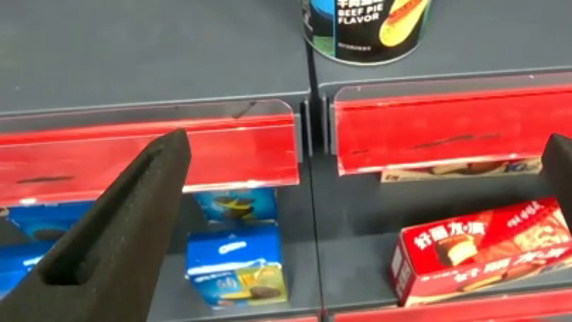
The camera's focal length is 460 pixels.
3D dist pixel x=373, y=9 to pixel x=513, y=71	77 mm.
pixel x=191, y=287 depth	556 mm.
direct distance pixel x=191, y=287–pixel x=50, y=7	371 mm.
